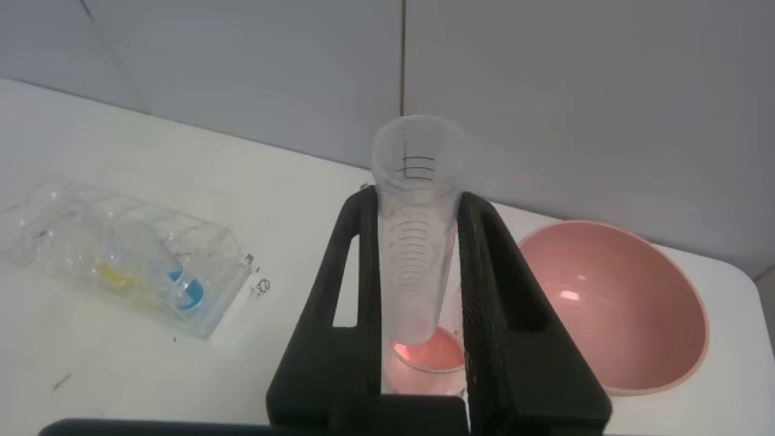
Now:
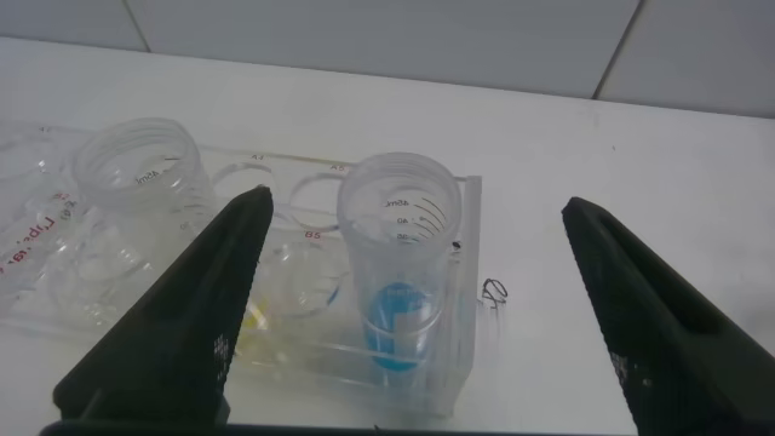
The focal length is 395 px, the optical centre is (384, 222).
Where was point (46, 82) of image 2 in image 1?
[85, 129]
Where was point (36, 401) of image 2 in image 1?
[37, 302]
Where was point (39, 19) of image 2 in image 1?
[89, 89]
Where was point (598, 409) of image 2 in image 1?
[278, 349]
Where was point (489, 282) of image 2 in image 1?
[263, 281]
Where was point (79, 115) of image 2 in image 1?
[96, 153]
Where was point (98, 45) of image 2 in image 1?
[120, 105]
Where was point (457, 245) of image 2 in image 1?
[257, 258]
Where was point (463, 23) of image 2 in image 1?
[309, 124]
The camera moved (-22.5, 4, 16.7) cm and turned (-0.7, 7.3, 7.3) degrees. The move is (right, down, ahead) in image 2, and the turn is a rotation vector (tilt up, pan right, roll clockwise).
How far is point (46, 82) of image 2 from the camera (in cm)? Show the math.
In image 1: (85, 129)
Lens distortion: small
Without the rotation = (85, 129) rotated by (0.7, -7.3, -7.3) degrees = (-15, 160)
Shift in y = 160 − 82 = 78 px
Pixels from centre = 160 − 222 = -62 px
Depth = (focal length × move down − pixels from centre × move ahead) / shift = (395 × 4 − (-62) × 16.7) / 78 = (1580 − (-1035.4)) / 78 = 2615.4 / 78 = 33.5 cm
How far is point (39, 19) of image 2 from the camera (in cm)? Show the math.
In image 1: (89, 89)
Lens distortion: small
Without the rotation = (89, 89) rotated by (0.7, -7.3, -7.3) degrees = (-17, 114)
Shift in y = 114 − 19 = 95 px
Pixels from centre = 114 − 222 = -108 px
Depth = (focal length × move down − pixels from centre × move ahead) / shift = (395 × 4 − (-108) × 16.7) / 95 = (1580 − (-1803.6)) / 95 = 3383.6 / 95 = 35.6 cm
